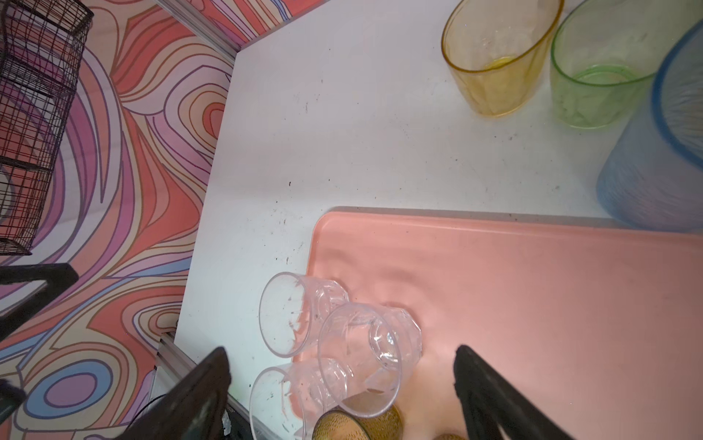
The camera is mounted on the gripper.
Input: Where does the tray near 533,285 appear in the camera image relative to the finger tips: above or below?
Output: above
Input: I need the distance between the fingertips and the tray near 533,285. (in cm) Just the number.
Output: 22
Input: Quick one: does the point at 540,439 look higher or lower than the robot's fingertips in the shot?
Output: lower
